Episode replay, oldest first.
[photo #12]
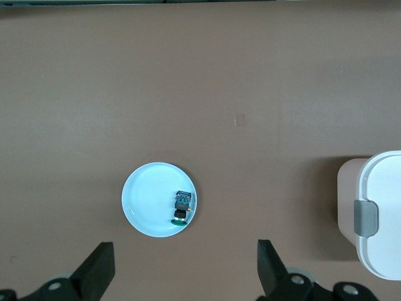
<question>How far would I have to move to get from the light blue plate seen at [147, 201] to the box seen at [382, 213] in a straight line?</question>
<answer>Approx. 48.8 cm.</answer>
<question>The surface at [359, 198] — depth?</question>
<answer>Approx. 43.4 cm.</answer>
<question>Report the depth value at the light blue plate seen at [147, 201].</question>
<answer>Approx. 60.3 cm.</answer>
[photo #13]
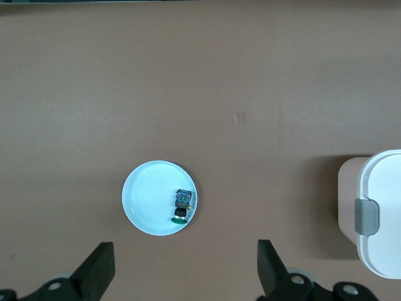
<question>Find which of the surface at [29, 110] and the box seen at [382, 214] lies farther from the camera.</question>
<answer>The surface at [29, 110].</answer>
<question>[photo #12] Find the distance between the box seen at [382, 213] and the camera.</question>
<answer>Approx. 42.5 cm.</answer>
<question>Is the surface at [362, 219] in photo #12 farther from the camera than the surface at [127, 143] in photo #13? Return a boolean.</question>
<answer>False</answer>
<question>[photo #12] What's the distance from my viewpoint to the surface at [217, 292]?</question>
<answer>Approx. 60.7 cm.</answer>
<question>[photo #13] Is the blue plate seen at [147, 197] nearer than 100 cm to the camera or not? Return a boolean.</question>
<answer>True</answer>
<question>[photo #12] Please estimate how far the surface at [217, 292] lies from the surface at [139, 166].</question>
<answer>Approx. 37.2 cm.</answer>
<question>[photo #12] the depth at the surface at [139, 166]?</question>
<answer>Approx. 60.4 cm.</answer>
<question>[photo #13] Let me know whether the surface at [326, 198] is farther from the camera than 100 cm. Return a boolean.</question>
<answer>False</answer>
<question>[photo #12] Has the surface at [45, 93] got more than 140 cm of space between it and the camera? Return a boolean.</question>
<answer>False</answer>
